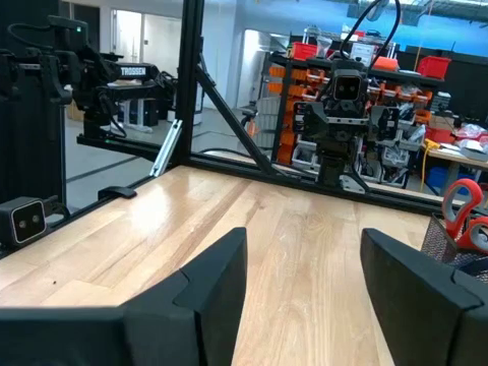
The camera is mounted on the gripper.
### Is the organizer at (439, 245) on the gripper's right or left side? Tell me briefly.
Confirmed: right.

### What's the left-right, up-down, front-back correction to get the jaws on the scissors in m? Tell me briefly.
Shift 0.199m to the right, 0.116m down and 0.198m forward.

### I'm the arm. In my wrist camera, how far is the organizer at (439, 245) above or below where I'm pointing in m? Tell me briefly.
The organizer at (439, 245) is 0.153m down.

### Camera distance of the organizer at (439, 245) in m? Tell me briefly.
About 0.397m.

